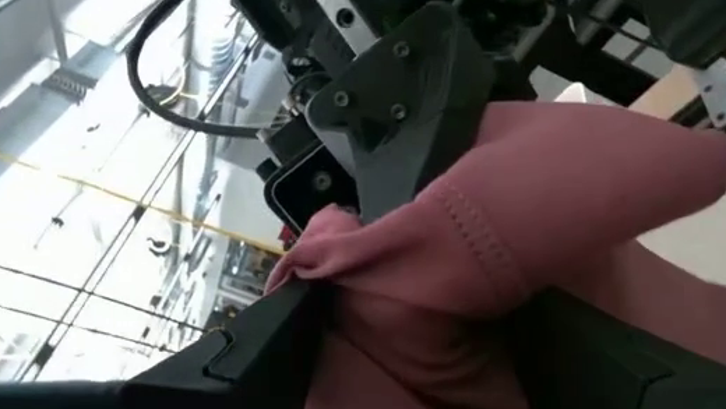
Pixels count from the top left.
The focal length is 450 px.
sensor-to-maroon cloth near x=394, y=305 distance	8.6 cm
sensor-to-surface at x=472, y=268 distance	8.0 cm
sensor-to-surface at x=386, y=186 distance	10.9 cm
sensor-to-surface at x=342, y=320 distance	9.3 cm
sensor-to-surface at x=370, y=334 distance	9.0 cm
sensor-to-surface at x=330, y=18 distance	14.6 cm
the surface at x=545, y=31 depth from viewpoint	82.5 cm
